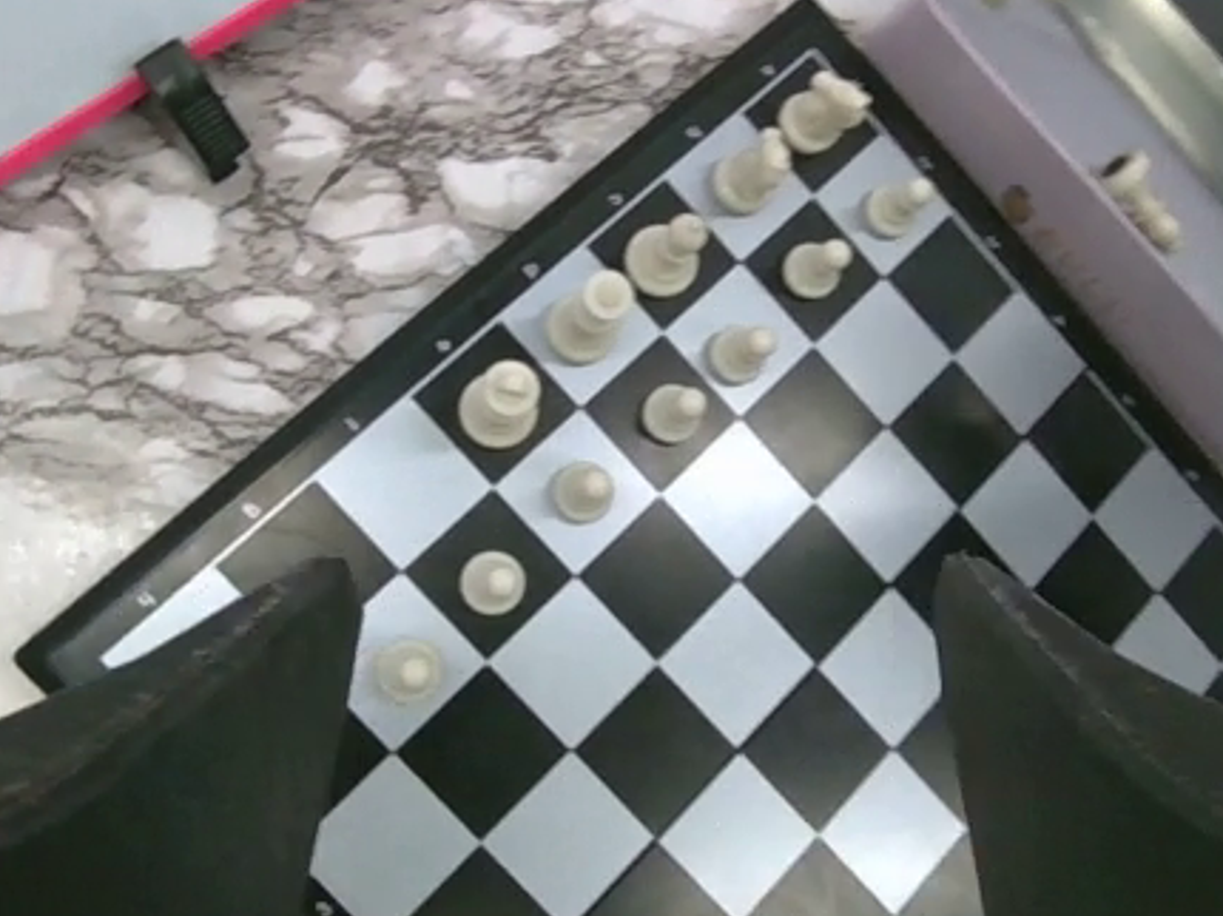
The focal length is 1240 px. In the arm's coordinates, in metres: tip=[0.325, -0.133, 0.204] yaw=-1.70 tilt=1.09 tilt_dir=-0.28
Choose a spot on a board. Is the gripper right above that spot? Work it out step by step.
Board: at (644, 897)
Spot straight below the gripper: (468, 628)
Offset right in the picture ≈ 0.047 m
Offset up in the picture ≈ -0.068 m
Picture right, in the arm's axes = (cos(yaw), sin(yaw)) = (cos(-1.70), sin(-1.70)) = (-0.129, -0.992)
Picture up, in the arm's axes = (-sin(yaw), cos(yaw)) = (0.992, -0.129)
Move = offset right × picture right + offset up × picture up = 0.047 × (-0.129, -0.992) + (-0.068) × (0.992, -0.129) = (-0.074, -0.038) m
Target = tip + move = (0.325, -0.133) + (-0.074, -0.038) = (0.251, -0.171) m
Distance to move = √((-0.074)² + (-0.038)²) = 0.083 m
Lined up (within 0.02 m)? 0.083 ≥ 0.02, so no
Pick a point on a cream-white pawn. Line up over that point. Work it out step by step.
Cream-white pawn: at (820, 257)
Spot straight below the gripper: (468, 628)
Offset right in the picture ≈ 0.090 m
Offset up in the picture ≈ 0.101 m
Picture right, in the arm's axes = (cos(yaw), sin(yaw)) = (cos(-1.70), sin(-1.70)) = (-0.129, -0.992)
Picture up, in the arm's axes = (-sin(yaw), cos(yaw)) = (0.992, -0.129)
Move = offset right × picture right + offset up × picture up = 0.090 × (-0.129, -0.992) + 0.101 × (0.992, -0.129) = (0.089, -0.102) m
Target = tip + move = (0.325, -0.133) + (0.089, -0.102) = (0.414, -0.235) m
Distance to move = √(0.089² + (-0.102)²) = 0.135 m
Lined up to begin with (within 0.02 m)? 0.135 ≥ 0.02, so no
